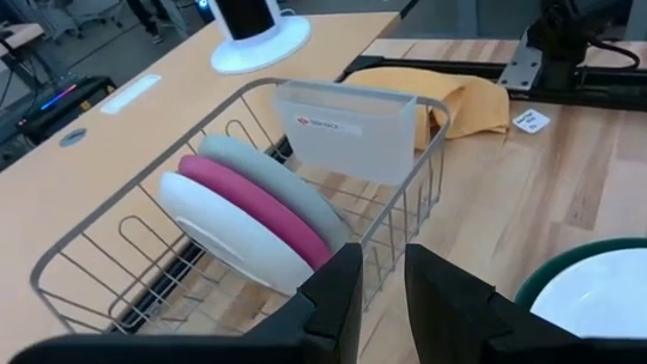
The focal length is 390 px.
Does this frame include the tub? Yep
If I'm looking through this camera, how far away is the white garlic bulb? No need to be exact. I can't see the white garlic bulb here.
